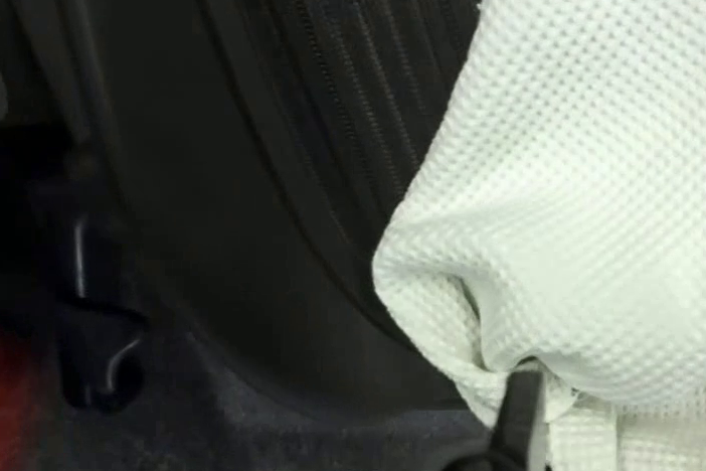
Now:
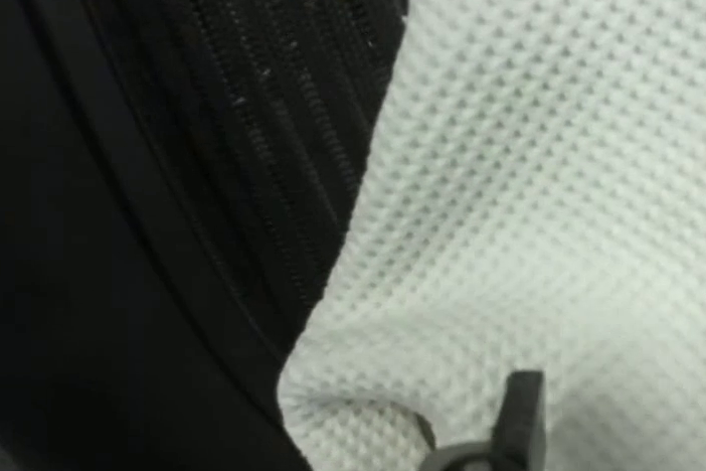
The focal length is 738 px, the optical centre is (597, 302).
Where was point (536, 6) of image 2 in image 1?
[577, 8]
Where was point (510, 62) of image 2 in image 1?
[556, 44]
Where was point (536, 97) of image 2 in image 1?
[570, 68]
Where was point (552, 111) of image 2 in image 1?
[580, 78]
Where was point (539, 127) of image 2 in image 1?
[570, 88]
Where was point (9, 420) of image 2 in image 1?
[180, 280]
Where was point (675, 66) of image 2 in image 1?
[664, 54]
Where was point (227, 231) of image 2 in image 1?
[326, 151]
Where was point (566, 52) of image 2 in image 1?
[593, 39]
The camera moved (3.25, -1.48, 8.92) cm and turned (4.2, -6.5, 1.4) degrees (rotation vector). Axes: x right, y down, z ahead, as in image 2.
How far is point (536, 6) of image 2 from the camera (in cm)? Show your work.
In image 1: (577, 8)
Lens distortion: small
Without the rotation = (577, 8) rotated by (-4.2, 6.5, -1.4) degrees = (654, 68)
Parallax in x = 654 − 536 = 118 px
Pixels from centre = 654 − 597 = 57 px
Depth = (focal length × move right − pixels from centre × move ahead) / parallax = (738 × 3.25 − 57 × 8.92) / 118 = (2398.5 − 508.44) / 118 = 1890.06 / 118 = 16.0 cm
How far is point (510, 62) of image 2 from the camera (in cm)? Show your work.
In image 1: (556, 44)
Lens distortion: small
Without the rotation = (556, 44) rotated by (-4.2, 6.5, -1.4) degrees = (634, 103)
Parallax in x = 634 − 510 = 124 px
Pixels from centre = 634 − 597 = 37 px
Depth = (focal length × move right − pixels from centre × move ahead) / parallax = (738 × 3.25 − 37 × 8.92) / 124 = (2398.5 − 330.04) / 124 = 2068.46 / 124 = 16.7 cm
